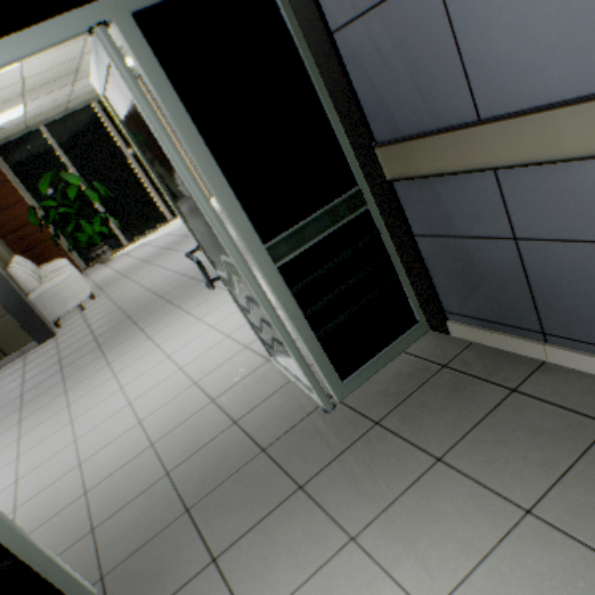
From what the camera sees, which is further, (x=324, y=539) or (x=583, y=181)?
(x=324, y=539)

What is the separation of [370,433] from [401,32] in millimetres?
1728

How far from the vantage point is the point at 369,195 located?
2.81m

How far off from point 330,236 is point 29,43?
4.61ft

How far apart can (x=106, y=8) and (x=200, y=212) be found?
850 mm

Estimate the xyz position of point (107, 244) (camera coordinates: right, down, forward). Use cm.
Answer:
(-492, -126, 1500)

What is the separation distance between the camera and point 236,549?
2240 mm

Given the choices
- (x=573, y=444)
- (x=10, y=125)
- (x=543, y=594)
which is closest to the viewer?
(x=543, y=594)

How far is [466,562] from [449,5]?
6.18 ft

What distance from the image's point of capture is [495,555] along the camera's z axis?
5.07 ft

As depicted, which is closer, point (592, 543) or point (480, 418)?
point (592, 543)

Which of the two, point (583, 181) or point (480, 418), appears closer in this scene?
point (583, 181)

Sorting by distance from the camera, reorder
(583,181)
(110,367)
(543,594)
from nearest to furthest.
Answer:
(543,594)
(583,181)
(110,367)

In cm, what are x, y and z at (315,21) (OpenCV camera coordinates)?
(10, -118, 245)

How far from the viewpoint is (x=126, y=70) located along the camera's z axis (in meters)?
2.29

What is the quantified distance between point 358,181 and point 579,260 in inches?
50.6

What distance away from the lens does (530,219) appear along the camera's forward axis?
6.42 ft

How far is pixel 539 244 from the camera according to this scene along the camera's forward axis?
1.98m

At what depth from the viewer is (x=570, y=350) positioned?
83.4 inches

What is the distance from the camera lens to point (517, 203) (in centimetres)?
197

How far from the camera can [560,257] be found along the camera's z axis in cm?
191

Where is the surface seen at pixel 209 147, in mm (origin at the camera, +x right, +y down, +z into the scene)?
(-364, -644, 2494)

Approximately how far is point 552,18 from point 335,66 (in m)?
1.15
